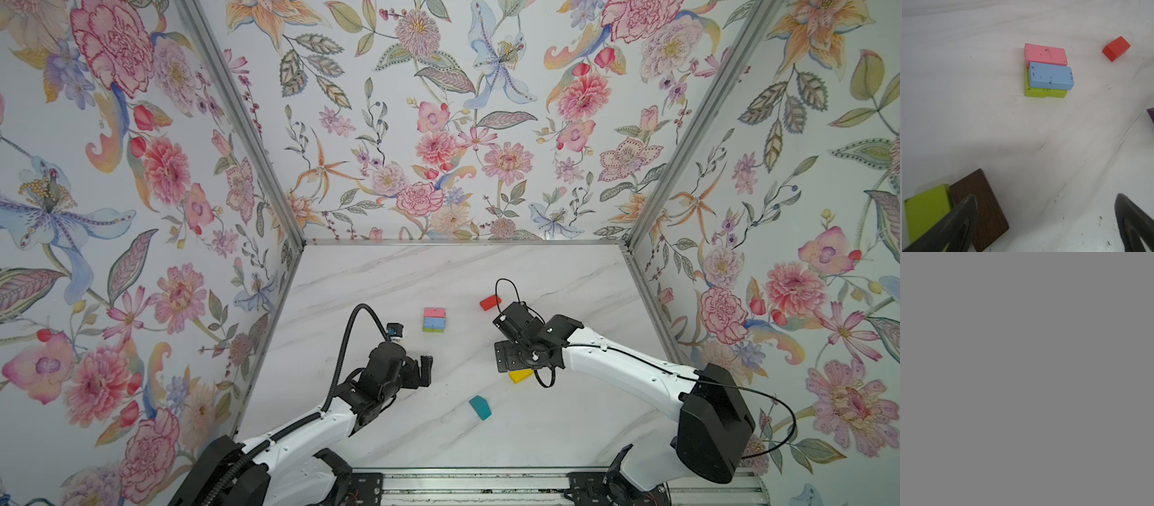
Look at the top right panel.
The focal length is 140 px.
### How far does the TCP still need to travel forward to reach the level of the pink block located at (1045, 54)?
159 mm

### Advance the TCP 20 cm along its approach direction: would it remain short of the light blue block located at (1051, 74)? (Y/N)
N

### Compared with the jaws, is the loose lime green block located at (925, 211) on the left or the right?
left

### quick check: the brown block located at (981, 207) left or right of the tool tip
left

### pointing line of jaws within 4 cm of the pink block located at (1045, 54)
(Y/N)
N

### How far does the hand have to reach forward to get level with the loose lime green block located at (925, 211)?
15 mm

